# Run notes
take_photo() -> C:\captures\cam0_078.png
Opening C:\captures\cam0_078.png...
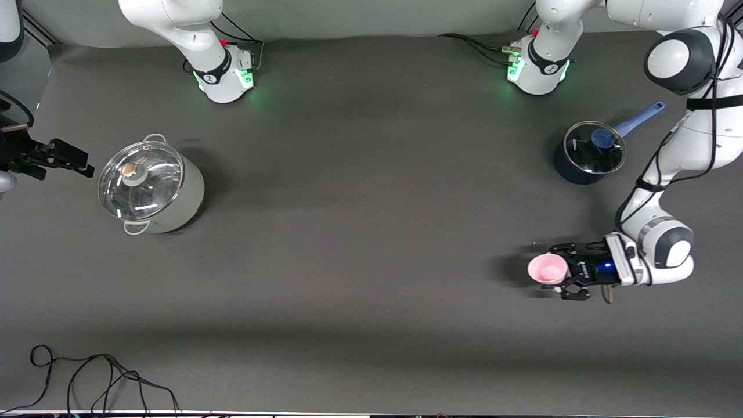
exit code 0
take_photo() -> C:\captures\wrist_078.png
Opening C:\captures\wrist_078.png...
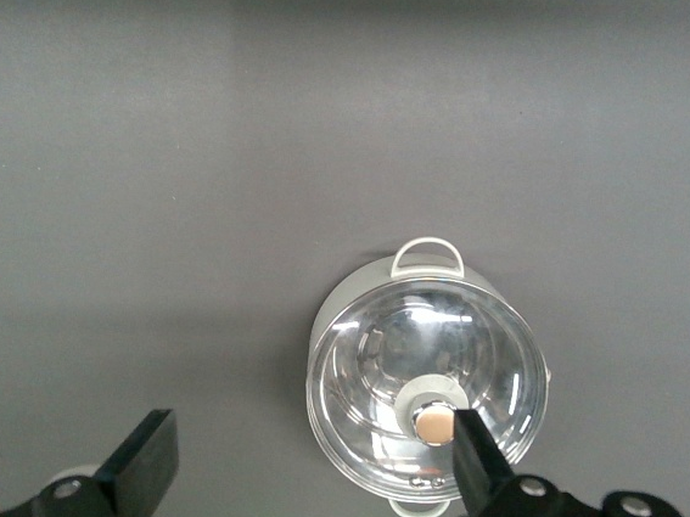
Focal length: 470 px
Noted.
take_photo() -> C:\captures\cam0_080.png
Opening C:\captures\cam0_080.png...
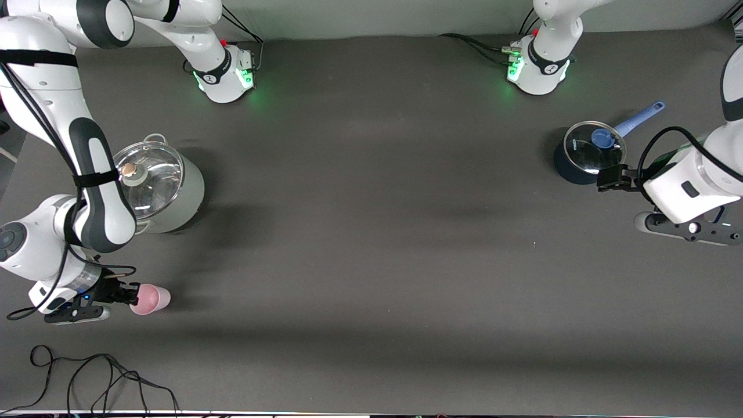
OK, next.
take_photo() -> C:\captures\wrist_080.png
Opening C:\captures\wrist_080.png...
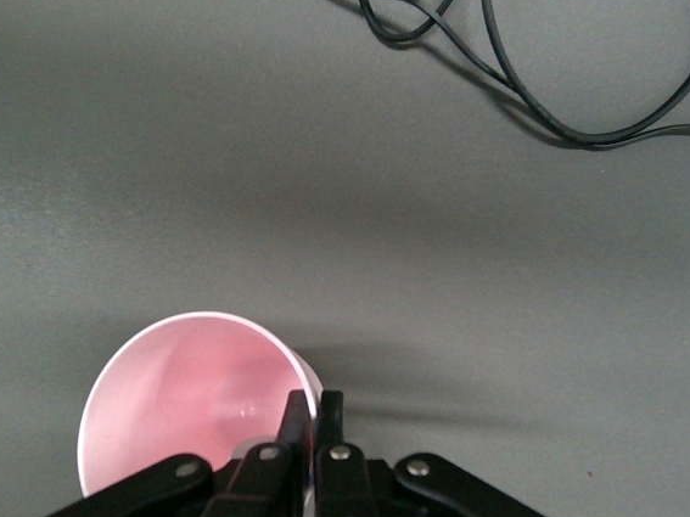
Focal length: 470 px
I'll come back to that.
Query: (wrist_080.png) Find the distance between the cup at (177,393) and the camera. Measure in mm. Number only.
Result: 186
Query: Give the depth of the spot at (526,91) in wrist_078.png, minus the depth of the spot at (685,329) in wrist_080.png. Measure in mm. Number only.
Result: 308
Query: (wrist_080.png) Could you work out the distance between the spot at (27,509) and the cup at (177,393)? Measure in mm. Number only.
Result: 118
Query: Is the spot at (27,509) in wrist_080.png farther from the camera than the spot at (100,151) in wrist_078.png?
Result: no
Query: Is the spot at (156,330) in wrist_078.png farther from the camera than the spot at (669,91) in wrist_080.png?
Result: yes
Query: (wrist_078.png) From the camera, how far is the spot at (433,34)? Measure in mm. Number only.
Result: 535
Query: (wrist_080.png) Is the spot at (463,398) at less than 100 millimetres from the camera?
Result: no
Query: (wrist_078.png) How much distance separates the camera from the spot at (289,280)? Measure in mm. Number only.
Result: 580
